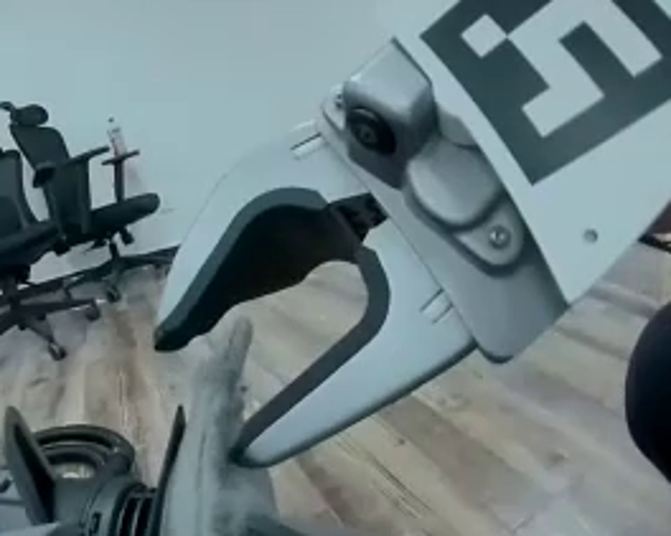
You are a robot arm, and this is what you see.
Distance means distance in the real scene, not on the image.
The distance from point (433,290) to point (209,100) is 108.7 in.
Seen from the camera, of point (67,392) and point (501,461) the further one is point (67,392).
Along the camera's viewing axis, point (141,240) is 93.4 in out.
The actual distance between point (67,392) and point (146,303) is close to 30.1 in.
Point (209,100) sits 98.1 in from the camera.
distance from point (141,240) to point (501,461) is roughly 94.2 in
